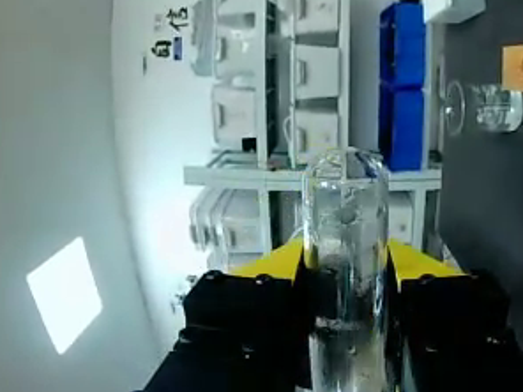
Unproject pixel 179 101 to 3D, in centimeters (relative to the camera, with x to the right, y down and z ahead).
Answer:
(-58.5, -62.3, 249.5)

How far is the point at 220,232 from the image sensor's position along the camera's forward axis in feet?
7.025

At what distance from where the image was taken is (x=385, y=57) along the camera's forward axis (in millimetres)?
1991

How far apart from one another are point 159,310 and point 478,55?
3.265 metres

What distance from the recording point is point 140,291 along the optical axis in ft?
10.386

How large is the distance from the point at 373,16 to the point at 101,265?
2.602 m

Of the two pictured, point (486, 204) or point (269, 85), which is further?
point (269, 85)

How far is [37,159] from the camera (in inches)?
75.86

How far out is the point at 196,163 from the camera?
103.07 inches

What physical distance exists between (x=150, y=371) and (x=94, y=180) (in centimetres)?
192.6

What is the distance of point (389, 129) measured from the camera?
6.729 feet

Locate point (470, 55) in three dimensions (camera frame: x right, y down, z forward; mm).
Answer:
(328, -214, 489)

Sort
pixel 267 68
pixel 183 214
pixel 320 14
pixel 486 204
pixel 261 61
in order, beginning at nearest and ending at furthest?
pixel 486 204 < pixel 320 14 < pixel 261 61 < pixel 267 68 < pixel 183 214

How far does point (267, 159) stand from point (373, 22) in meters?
1.106

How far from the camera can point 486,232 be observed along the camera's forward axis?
474 millimetres

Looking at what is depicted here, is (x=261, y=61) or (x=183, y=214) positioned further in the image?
(x=183, y=214)

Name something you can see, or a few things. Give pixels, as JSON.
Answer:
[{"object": "clear glass test tube", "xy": [345, 366]}]

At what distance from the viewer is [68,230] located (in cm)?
224.3
